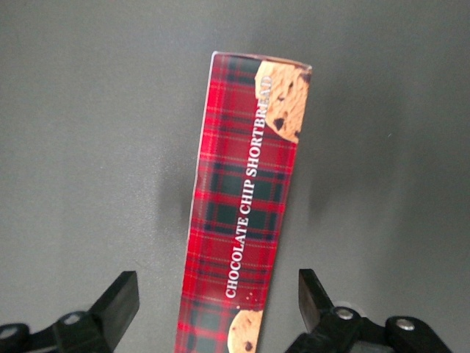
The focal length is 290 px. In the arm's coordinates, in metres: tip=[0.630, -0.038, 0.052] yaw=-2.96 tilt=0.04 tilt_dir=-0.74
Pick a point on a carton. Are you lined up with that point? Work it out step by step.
Carton: pixel (245, 206)
Where the gripper would land: (216, 271)
Error right in the picture: about 0.017 m
Error up in the picture: about 0.048 m
Picture right, in the arm's axes = (cos(yaw), sin(yaw)) = (cos(-2.96), sin(-2.96)) = (-0.984, -0.181)
Picture up, in the arm's axes = (-sin(yaw), cos(yaw)) = (0.181, -0.984)
Move = error right * picture right + error up * picture up = 0.017 * (-0.984, -0.181) + 0.048 * (0.181, -0.984) = (-0.008, -0.050) m
New position = tip + move = (0.630, -0.038) + (-0.008, -0.050) = (0.622, -0.088) m
Distance to move = sqrt((-0.008)^2 + (-0.050)^2) = 0.051 m
Lined up (within 0.02 m)? 0.051 >= 0.02, so no
